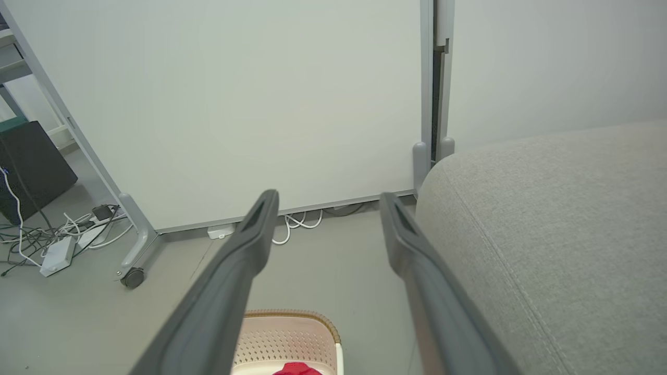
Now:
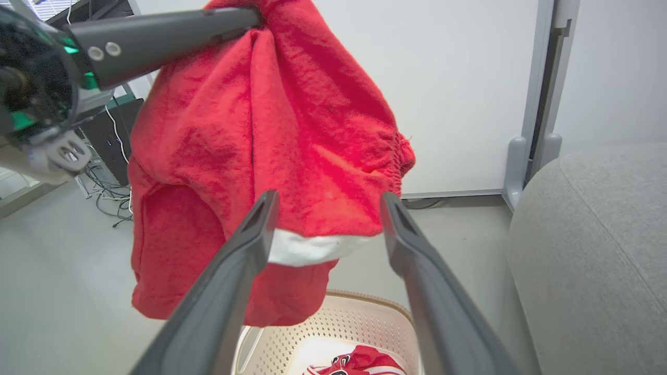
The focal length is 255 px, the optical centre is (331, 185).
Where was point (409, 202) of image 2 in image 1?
[335, 210]
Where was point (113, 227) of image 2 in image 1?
[3, 276]
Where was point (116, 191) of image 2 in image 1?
[7, 232]
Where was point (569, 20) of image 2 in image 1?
[447, 39]
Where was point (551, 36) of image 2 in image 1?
[435, 53]
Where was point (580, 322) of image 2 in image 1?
hidden
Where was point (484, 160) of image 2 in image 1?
[395, 164]
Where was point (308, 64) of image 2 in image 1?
moved
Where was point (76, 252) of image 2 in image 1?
out of view
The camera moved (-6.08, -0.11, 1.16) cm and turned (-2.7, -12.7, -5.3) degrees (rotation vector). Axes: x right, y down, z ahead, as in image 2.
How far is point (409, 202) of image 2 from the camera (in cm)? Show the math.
In image 1: (335, 210)
Lens distortion: small
With the camera's turn undone = (335, 210) rotated by (2.7, 12.7, 5.3) degrees = (391, 201)
Disparity in x = 391 − 409 = -18 px
Pixels from centre = 391 − 331 = 60 px
Depth = (focal length × move right − pixels from centre × move ahead) / disparity = (255 × (-6.08) − 60 × 1.16) / (-18) = (-1550.4 − 69.6) / (-18) = -1620 / (-18) = 90.0 cm
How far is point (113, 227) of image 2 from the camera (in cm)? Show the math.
In image 1: (3, 276)
Lens distortion: too large to triangulate
Depth ≈ 121.2 cm
